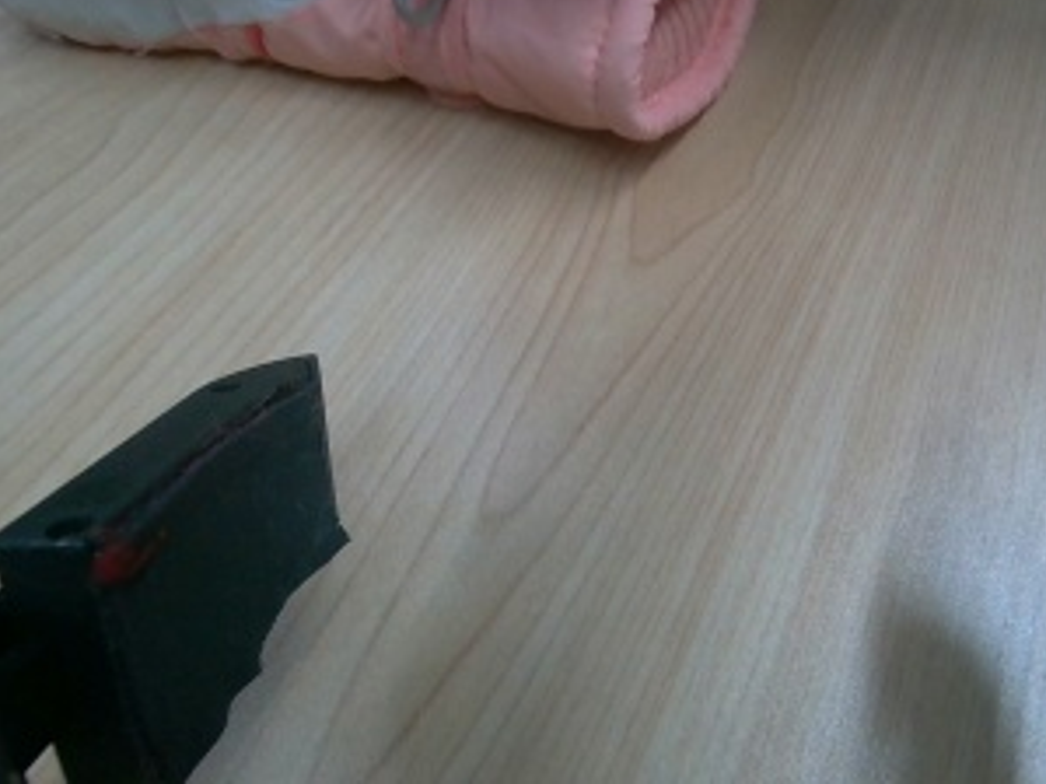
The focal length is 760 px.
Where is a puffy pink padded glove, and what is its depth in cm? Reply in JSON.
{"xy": [578, 33], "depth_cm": 14.2}
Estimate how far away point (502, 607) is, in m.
0.111
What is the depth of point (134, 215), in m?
0.161
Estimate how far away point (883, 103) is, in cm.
17.8
